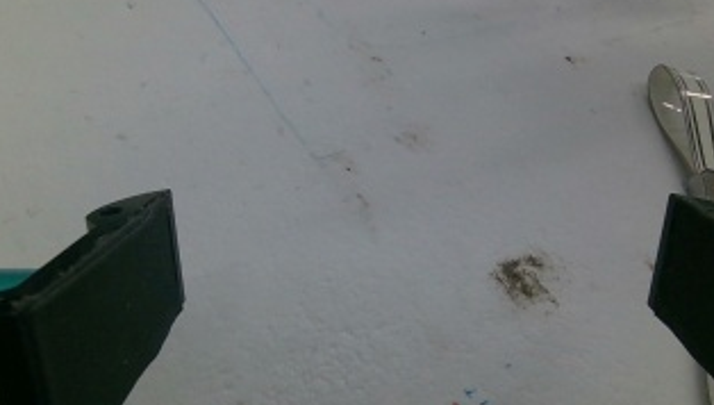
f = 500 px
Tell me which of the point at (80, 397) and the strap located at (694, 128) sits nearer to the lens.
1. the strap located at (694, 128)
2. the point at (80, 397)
2. the point at (80, 397)
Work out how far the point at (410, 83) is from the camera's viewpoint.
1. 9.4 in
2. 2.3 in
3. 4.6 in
1. 9.4 in
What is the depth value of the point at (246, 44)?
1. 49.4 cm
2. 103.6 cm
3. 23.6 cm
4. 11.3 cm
3. 23.6 cm
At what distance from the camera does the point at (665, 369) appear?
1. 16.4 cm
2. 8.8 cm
1. 16.4 cm
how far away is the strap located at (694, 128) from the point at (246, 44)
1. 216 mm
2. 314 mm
1. 216 mm
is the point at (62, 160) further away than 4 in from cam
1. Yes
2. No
1. Yes
